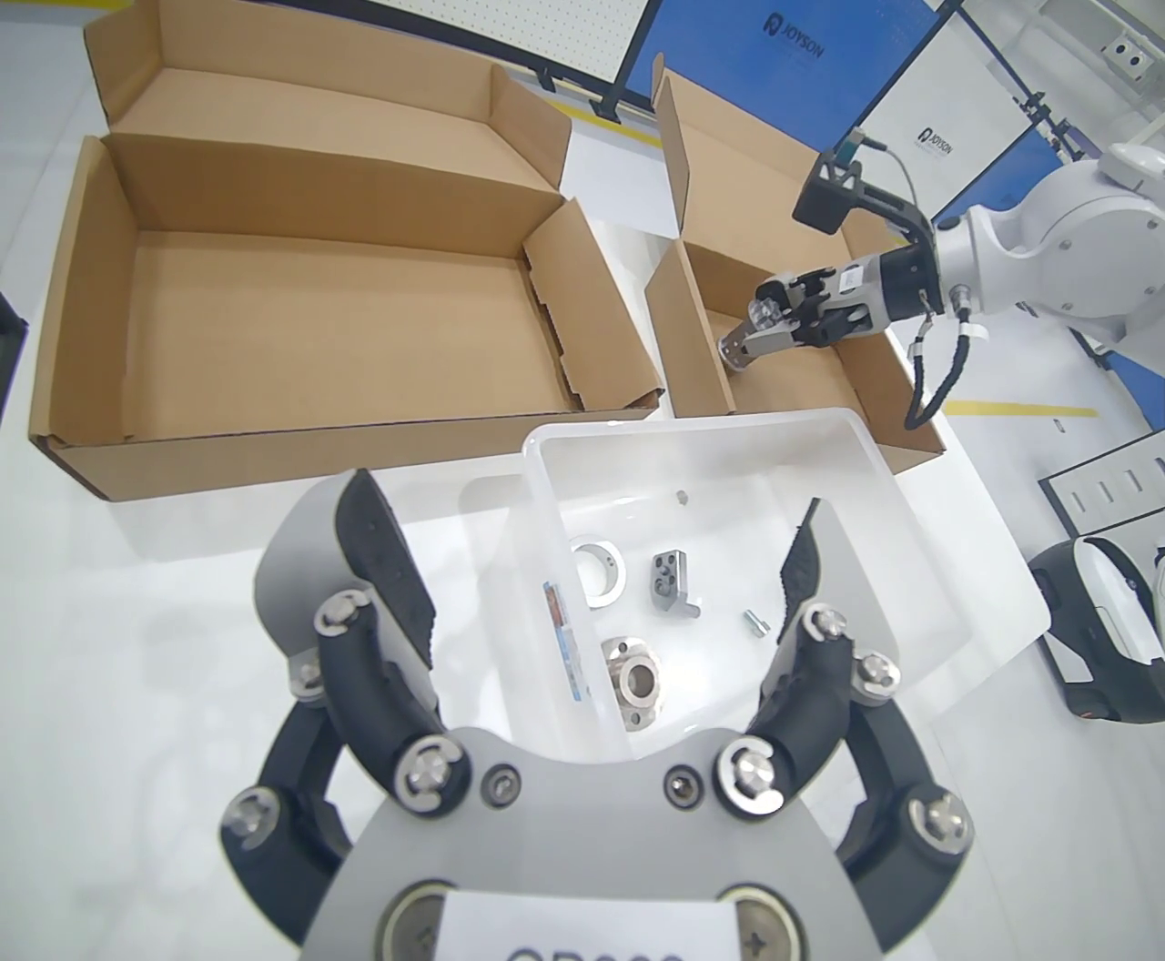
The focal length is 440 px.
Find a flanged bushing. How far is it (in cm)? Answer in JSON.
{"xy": [636, 685], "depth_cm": 27.5}
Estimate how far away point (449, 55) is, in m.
0.411
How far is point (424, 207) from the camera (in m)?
0.344
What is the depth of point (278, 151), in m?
0.274
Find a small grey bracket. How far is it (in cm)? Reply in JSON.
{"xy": [671, 581], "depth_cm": 31.0}
